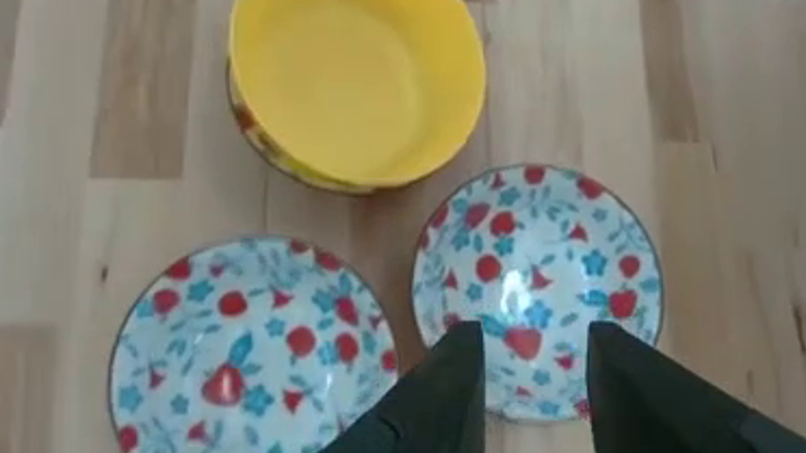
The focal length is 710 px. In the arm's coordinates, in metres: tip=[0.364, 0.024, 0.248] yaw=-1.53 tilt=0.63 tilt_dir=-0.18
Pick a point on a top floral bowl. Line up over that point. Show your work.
Top floral bowl: pixel (256, 360)
Where the gripper would land: (408, 393)
Gap right in the image ≈ -0.075 m
Gap up in the image ≈ 0.014 m
Image right, in the arm's axes = (cos(yaw), sin(yaw)) = (cos(-1.53), sin(-1.53)) = (0.041, -0.999)
Image up, in the arm's axes = (-sin(yaw), cos(yaw)) = (0.999, 0.041)
Move = gap right × image right + gap up × image up = -0.075 × (0.041, -0.999) + 0.014 × (0.999, 0.041) = (0.011, 0.075) m
Goal = tip + move = (0.364, 0.024) + (0.011, 0.075) = (0.375, 0.099) m
Length of the move = √(0.011² + 0.075²) = 0.076 m
Lined up to begin with (within 0.02 m)? 0.076 ≥ 0.02, so no
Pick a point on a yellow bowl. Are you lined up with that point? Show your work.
Yellow bowl: pixel (358, 55)
Where the gripper would land: (408, 393)
Gap right in the image ≈ -0.034 m
Gap up in the image ≈ 0.166 m
Image right, in the arm's axes = (cos(yaw), sin(yaw)) = (cos(-1.53), sin(-1.53)) = (0.041, -0.999)
Image up, in the arm's axes = (-sin(yaw), cos(yaw)) = (0.999, 0.041)
Move = gap right × image right + gap up × image up = -0.034 × (0.041, -0.999) + 0.166 × (0.999, 0.041) = (0.164, 0.041) m
Goal = tip + move = (0.364, 0.024) + (0.164, 0.041) = (0.528, 0.065) m
Length of the move = √(0.164² + 0.041²) = 0.169 m
Lined up (within 0.02 m)? 0.169 ≥ 0.02, so no
